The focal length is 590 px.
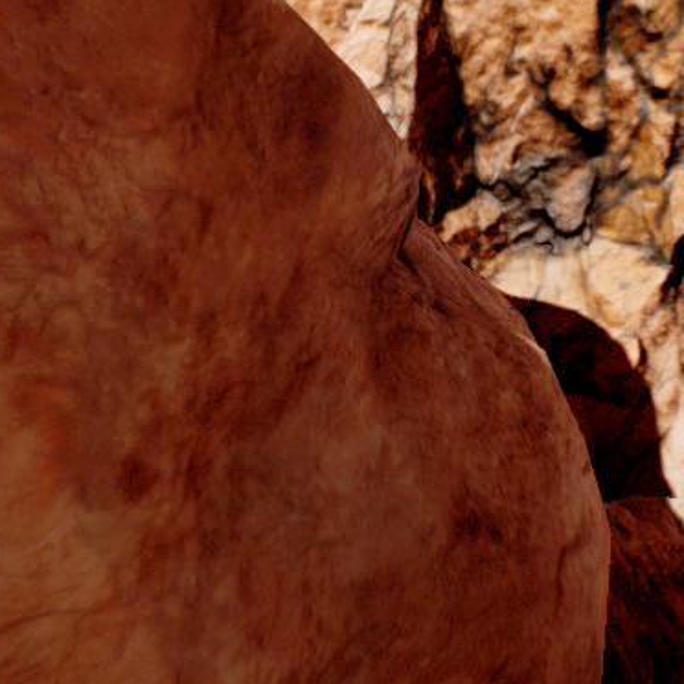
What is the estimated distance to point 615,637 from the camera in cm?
1141

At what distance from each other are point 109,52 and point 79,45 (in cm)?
8

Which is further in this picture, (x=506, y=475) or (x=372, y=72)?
(x=372, y=72)

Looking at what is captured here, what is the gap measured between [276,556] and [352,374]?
930mm

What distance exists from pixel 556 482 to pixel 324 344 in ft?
9.39

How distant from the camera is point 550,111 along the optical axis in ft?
59.5

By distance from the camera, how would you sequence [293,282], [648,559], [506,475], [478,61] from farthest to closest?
[478,61]
[648,559]
[506,475]
[293,282]

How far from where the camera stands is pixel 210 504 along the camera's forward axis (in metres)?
2.40

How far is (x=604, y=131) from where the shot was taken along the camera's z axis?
56.9 ft

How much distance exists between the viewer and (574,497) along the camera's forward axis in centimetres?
503

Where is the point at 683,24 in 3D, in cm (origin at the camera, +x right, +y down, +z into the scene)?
(947, -880, 1453)

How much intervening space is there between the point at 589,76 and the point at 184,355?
18668mm

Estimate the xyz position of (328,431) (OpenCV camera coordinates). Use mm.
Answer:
(-47, 438, 3059)

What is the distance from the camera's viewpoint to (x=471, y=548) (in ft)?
11.9

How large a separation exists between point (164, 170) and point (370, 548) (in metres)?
2.19

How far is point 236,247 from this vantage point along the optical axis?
2.34m

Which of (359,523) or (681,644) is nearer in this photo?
(359,523)

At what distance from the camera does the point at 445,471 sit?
3.72 meters

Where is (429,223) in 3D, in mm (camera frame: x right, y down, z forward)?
(3002, -4008, 19198)

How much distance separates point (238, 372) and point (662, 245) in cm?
1821

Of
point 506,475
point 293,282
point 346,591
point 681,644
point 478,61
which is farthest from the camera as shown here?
point 478,61

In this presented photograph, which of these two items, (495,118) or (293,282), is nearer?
(293,282)

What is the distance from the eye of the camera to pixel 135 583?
6.43 ft
